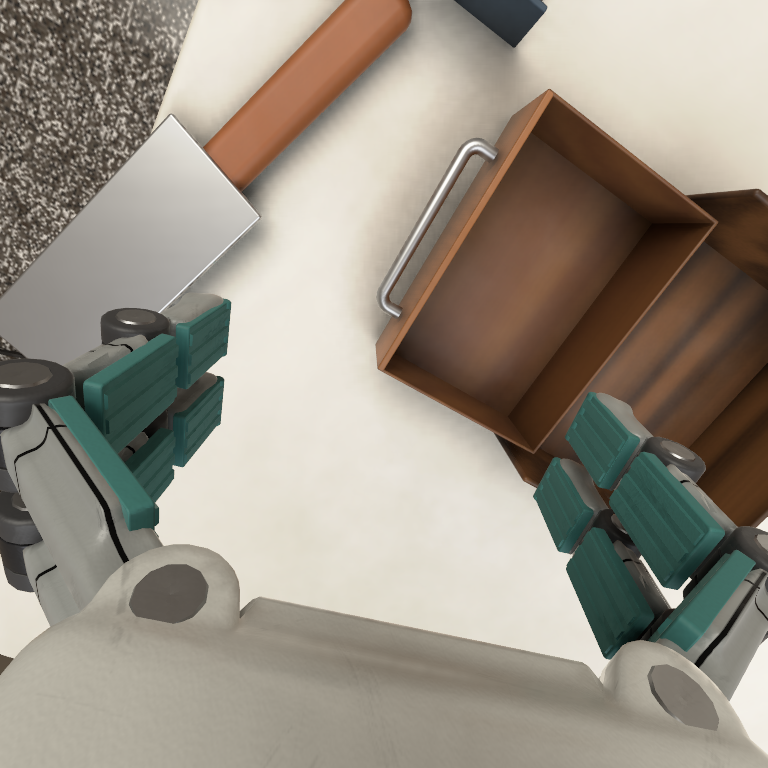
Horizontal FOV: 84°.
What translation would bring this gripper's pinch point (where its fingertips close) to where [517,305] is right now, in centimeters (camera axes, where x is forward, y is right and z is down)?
(14.4, 8.8, -6.2)

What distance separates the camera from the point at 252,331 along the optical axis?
0.296m

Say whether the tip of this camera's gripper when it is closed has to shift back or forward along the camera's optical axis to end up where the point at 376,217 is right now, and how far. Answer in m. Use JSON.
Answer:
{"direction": "forward", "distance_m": 0.125}

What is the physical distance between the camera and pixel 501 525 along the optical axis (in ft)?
1.197

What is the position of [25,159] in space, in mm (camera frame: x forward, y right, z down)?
(867, -736, -461)

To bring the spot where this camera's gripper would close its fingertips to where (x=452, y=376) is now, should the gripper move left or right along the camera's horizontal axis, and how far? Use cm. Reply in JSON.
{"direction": "right", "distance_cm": 4.5}

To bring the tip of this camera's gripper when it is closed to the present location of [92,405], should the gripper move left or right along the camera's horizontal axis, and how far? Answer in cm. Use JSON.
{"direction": "left", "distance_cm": 6.0}

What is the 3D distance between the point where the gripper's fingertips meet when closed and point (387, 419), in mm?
177

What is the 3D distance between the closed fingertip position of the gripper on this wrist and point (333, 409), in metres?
0.177

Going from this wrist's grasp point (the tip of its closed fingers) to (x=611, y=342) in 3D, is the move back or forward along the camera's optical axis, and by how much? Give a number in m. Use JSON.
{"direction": "forward", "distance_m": 0.107}

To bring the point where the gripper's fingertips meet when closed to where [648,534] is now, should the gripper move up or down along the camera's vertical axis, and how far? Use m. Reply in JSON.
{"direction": "down", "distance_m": 0.029}

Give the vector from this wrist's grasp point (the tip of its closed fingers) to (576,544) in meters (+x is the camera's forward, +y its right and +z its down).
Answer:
(-0.011, 0.058, 0.044)

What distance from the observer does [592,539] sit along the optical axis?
12.2cm

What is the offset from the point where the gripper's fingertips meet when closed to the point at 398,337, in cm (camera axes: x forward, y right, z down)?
(9.4, 0.4, -3.5)

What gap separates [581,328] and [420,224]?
0.137 meters

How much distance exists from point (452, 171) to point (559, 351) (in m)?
0.147

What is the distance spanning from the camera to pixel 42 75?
0.819 meters

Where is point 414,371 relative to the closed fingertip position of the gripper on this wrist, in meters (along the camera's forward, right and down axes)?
(0.137, 0.016, -0.016)

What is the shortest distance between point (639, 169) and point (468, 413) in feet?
0.525

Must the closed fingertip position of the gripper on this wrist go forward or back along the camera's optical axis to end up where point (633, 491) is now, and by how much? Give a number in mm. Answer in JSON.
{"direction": "back", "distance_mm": 38}
